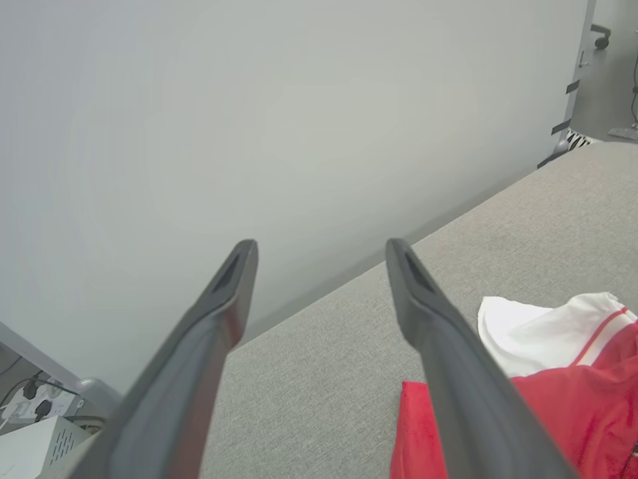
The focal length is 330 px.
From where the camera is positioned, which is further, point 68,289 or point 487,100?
point 487,100

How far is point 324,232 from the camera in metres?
0.633

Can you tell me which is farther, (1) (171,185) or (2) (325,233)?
(2) (325,233)

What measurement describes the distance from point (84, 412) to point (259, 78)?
92.0 centimetres

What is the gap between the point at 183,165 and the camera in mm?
460

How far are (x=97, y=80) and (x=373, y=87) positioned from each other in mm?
388

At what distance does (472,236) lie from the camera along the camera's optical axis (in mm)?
480

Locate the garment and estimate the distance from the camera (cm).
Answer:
(587, 400), 24.9 cm

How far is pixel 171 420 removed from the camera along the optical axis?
0.185 feet

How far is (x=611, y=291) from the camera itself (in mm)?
353

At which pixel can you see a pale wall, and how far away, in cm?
[215,120], 44.5 cm

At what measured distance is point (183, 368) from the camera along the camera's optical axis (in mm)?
64

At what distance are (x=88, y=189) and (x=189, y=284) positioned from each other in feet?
0.738

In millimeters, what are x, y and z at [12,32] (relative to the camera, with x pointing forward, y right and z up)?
(310, -325, 220)

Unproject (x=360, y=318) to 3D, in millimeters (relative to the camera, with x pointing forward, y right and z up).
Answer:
(412, 52, -99)

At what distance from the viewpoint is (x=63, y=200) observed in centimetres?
42.0

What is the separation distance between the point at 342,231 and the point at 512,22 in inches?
18.94

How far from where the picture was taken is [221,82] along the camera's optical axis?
423 mm

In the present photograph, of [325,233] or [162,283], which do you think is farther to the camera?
[325,233]

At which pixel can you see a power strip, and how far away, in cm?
[32, 406], 84.0 cm
